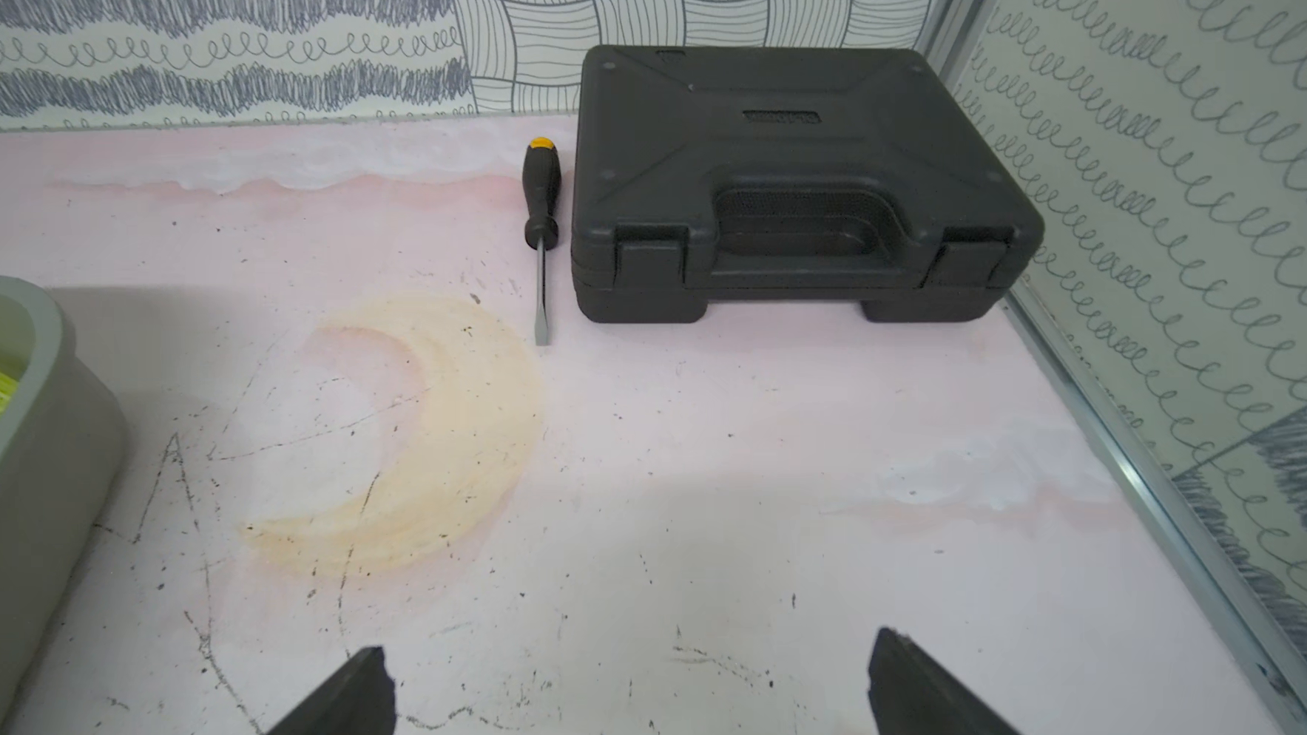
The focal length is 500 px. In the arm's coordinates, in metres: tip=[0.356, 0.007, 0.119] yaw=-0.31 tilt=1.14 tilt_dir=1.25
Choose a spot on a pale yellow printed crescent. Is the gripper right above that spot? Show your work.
Pale yellow printed crescent: at (424, 428)
Spot straight below the gripper: (621, 733)
Error right in the image ≈ -0.097 m
Error up in the image ≈ 0.115 m
Image right, in the arm's axes = (cos(yaw), sin(yaw)) = (cos(-0.31), sin(-0.31)) = (0.952, -0.305)
Image up, in the arm's axes = (-sin(yaw), cos(yaw)) = (0.305, 0.952)
Move = error right × image right + error up × image up = -0.097 × (0.952, -0.305) + 0.115 × (0.305, 0.952) = (-0.057, 0.139) m
New position = tip + move = (0.356, 0.007) + (-0.057, 0.139) = (0.299, 0.146) m
Length of the move = √((-0.057)² + 0.139²) = 0.150 m
Lined up (within 0.02 m)? 0.150 ≥ 0.02, so no
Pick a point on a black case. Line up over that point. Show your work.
Black case: at (794, 183)
Spot straight below the gripper: (621, 733)
Error right in the image ≈ 0.082 m
Error up in the image ≈ 0.212 m
Image right, in the arm's axes = (cos(yaw), sin(yaw)) = (cos(-0.31), sin(-0.31)) = (0.952, -0.305)
Image up, in the arm's axes = (-sin(yaw), cos(yaw)) = (0.305, 0.952)
Move = error right × image right + error up × image up = 0.082 × (0.952, -0.305) + 0.212 × (0.305, 0.952) = (0.143, 0.177) m
New position = tip + move = (0.356, 0.007) + (0.143, 0.177) = (0.499, 0.184) m
Length of the move = √(0.143² + 0.177²) = 0.228 m
Lined up to begin with (within 0.02 m)? 0.228 ≥ 0.02, so no
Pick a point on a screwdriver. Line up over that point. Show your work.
Screwdriver: at (542, 206)
Spot straight below the gripper: (621, 733)
Error right in the image ≈ -0.053 m
Error up in the image ≈ 0.253 m
Image right, in the arm's axes = (cos(yaw), sin(yaw)) = (cos(-0.31), sin(-0.31)) = (0.952, -0.305)
Image up, in the arm's axes = (-sin(yaw), cos(yaw)) = (0.305, 0.952)
Move = error right × image right + error up × image up = -0.053 × (0.952, -0.305) + 0.253 × (0.305, 0.952) = (0.027, 0.257) m
New position = tip + move = (0.356, 0.007) + (0.027, 0.257) = (0.383, 0.264) m
Length of the move = √(0.027² + 0.257²) = 0.258 m
Lined up to begin with (within 0.02 m)? 0.258 ≥ 0.02, so no
